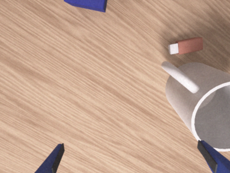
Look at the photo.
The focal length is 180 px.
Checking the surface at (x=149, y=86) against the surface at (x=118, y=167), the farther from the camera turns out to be the surface at (x=118, y=167).
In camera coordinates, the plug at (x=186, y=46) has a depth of 23.5 cm.
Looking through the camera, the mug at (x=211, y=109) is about 25.7 cm away.
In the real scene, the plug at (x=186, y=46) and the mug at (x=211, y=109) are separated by 10.1 cm, point to point.
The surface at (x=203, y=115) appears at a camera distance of 25.6 cm.
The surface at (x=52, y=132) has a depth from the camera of 29.2 cm.
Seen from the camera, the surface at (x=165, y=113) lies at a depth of 28.2 cm.
